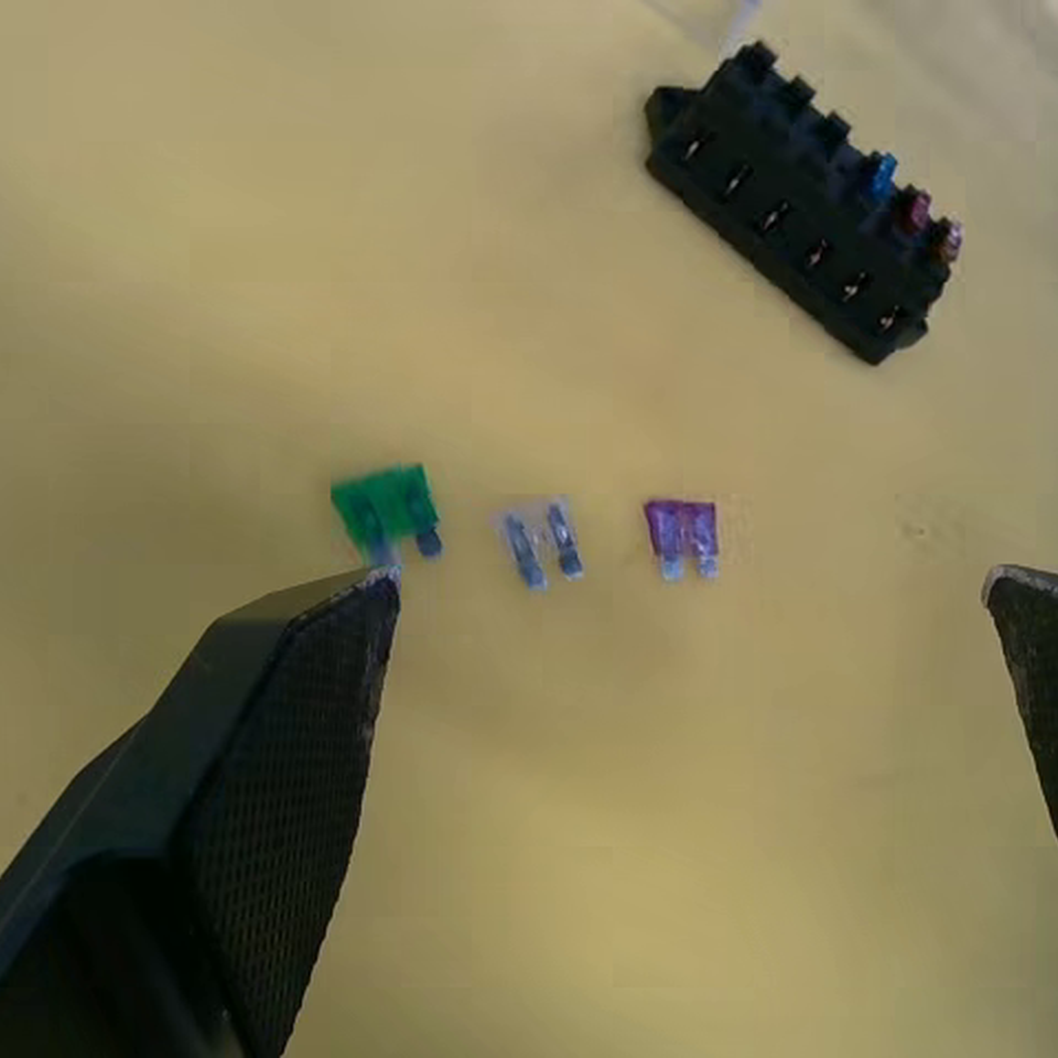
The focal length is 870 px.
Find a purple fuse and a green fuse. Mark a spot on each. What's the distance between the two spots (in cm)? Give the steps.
Purple fuse: pixel (671, 532), depth: about 19.9 cm
Green fuse: pixel (389, 512), depth: about 16.5 cm
Offset across the image: about 5.6 cm
Depth offset = 19.9 - 16.5 = 3.4 cm
Straight-line distance = sqrt(offset across the image^2 + depth offset^2) = sqrt(5.6^2 + 3.4^2) = 6.6 cm
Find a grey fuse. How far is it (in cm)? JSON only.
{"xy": [538, 541], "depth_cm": 18.5}
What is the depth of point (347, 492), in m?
0.163
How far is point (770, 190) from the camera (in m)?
0.244
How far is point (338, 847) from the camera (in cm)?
8.0
